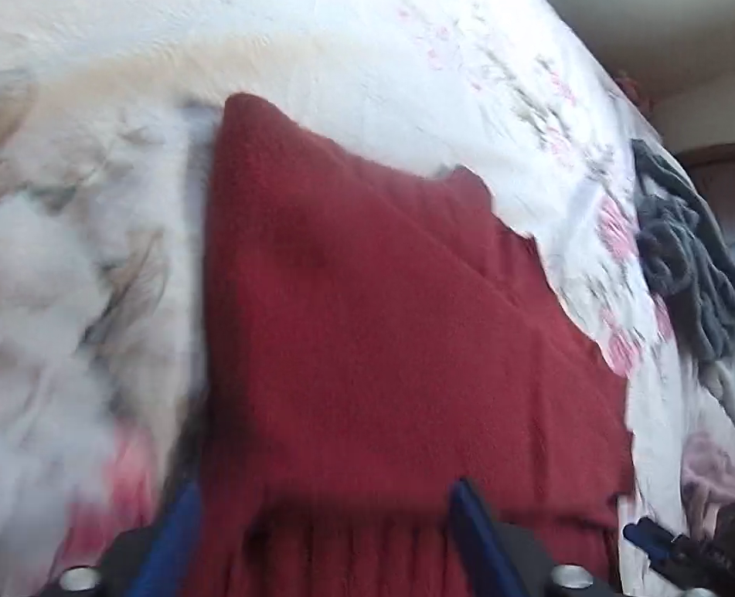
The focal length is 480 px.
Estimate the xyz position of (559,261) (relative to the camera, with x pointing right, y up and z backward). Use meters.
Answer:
(0.202, 0.043, -0.473)

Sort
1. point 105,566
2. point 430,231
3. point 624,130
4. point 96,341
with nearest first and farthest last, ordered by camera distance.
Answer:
point 105,566
point 96,341
point 430,231
point 624,130

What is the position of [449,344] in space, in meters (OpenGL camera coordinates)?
(0.045, -0.025, -0.258)

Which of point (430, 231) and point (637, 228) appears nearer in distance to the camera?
point (430, 231)

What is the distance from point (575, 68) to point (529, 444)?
0.964 meters

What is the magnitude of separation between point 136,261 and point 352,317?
0.327 feet

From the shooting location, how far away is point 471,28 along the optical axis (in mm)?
578

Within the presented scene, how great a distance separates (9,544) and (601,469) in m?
0.439

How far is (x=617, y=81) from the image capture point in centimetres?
155.9

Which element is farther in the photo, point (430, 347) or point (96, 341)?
point (430, 347)

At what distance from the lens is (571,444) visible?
345 mm

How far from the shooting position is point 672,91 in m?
1.685

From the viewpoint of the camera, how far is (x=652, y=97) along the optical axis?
1739 mm

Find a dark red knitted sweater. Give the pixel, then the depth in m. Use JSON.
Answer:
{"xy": [386, 377], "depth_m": 0.214}

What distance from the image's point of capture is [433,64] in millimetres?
434

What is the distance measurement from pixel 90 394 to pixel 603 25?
2.058 m

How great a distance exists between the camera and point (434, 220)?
29.5 cm

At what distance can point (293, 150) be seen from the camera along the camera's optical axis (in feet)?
0.724
